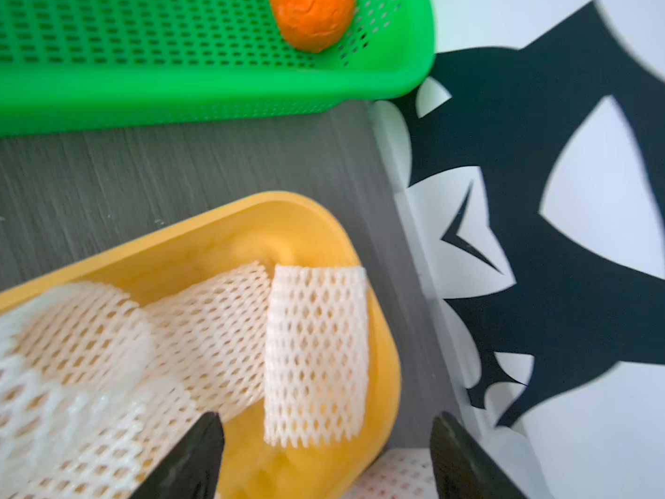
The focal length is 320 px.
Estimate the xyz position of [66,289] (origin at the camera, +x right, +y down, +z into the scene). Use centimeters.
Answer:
(-11.1, 1.5, 13.1)

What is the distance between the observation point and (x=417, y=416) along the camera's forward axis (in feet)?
0.974

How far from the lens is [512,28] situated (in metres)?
0.238

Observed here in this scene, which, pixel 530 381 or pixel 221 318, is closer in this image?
pixel 221 318

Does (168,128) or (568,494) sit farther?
(568,494)

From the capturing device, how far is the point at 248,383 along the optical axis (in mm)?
194

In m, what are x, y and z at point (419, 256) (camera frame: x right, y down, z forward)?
(0.097, 0.007, 0.355)

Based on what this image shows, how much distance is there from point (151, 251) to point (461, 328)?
31.2cm

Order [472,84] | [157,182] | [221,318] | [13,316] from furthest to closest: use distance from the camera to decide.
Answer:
1. [472,84]
2. [157,182]
3. [221,318]
4. [13,316]

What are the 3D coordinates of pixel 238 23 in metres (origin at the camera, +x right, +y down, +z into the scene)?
(-0.078, -0.175, 0.260)

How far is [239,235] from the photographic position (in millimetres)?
212

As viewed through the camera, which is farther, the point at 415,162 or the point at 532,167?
the point at 415,162

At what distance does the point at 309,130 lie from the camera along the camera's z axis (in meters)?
0.288

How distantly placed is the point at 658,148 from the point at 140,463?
0.324m

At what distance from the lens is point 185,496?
0.070 metres

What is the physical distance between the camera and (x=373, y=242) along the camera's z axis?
11.90 inches

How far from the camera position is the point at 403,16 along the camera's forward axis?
23.8 cm

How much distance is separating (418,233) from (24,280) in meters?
0.329

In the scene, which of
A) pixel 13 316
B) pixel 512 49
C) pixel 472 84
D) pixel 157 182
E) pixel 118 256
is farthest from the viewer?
pixel 472 84

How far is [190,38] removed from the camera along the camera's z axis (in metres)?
0.240

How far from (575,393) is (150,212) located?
367mm

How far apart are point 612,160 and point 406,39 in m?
0.165

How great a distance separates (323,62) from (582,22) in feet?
0.638
